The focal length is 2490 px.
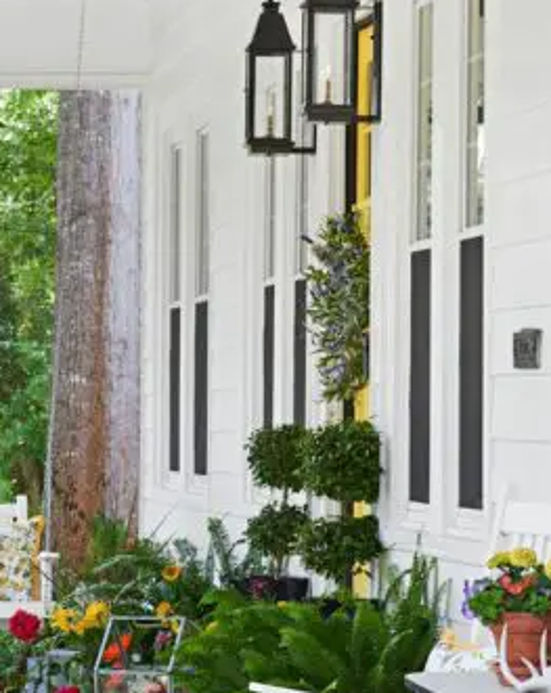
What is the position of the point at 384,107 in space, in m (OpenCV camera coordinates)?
(0.35, -0.77, 8.15)

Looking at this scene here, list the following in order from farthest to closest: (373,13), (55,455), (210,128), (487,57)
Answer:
(55,455)
(210,128)
(373,13)
(487,57)

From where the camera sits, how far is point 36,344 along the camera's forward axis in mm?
23109

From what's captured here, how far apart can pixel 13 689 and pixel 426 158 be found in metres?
2.42

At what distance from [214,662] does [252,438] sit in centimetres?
243

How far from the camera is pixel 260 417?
33.5ft

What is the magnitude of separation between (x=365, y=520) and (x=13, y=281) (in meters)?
15.3

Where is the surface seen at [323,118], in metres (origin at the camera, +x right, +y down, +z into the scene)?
(0.15, -0.70, 7.70)

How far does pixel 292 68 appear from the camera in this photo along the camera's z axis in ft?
28.9

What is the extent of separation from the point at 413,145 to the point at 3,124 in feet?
51.0

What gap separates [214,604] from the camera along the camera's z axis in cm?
821

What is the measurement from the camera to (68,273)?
1733 cm

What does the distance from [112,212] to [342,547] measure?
983cm

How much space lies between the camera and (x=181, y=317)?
1233 centimetres

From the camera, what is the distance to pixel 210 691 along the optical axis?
7158 millimetres

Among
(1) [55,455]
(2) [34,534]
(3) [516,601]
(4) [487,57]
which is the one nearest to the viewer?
(3) [516,601]

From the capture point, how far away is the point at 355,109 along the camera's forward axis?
7.73 meters

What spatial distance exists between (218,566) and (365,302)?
8.08 ft

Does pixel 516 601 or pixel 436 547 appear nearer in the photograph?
pixel 516 601

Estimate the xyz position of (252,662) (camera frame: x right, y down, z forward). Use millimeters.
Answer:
(-63, 886, 6947)

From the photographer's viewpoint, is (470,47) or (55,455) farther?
(55,455)

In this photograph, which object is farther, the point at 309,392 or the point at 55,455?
the point at 55,455

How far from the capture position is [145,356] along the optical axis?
13.2 metres
